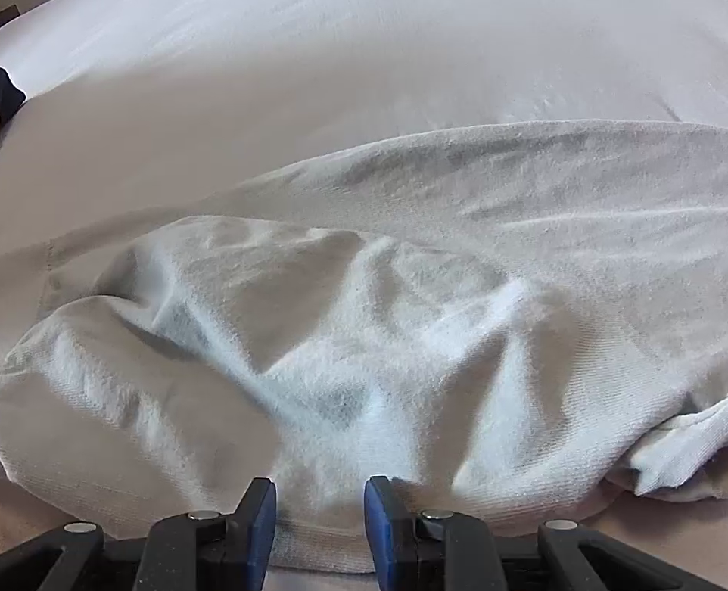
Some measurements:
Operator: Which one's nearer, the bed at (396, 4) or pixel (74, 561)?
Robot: pixel (74, 561)
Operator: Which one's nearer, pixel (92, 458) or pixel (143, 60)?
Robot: pixel (92, 458)
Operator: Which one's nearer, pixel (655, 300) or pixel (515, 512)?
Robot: pixel (515, 512)
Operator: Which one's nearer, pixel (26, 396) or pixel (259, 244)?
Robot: pixel (26, 396)
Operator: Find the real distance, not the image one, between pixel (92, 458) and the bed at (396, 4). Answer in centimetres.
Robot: 42.9 centimetres
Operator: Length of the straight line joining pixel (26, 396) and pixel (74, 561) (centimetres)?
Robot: 13.1 centimetres
